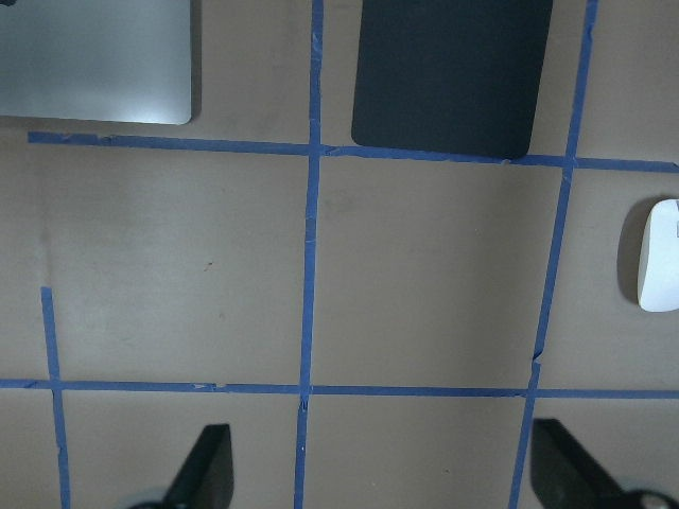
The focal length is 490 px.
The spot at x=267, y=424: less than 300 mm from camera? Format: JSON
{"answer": false}
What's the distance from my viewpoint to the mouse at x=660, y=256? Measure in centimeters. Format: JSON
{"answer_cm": 46.7}
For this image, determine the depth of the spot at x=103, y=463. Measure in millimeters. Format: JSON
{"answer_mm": 512}
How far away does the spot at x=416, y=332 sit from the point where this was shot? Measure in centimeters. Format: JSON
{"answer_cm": 49.6}
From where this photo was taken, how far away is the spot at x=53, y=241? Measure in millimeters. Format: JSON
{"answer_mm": 454}
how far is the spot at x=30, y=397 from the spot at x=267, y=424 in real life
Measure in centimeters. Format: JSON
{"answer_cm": 23.8}
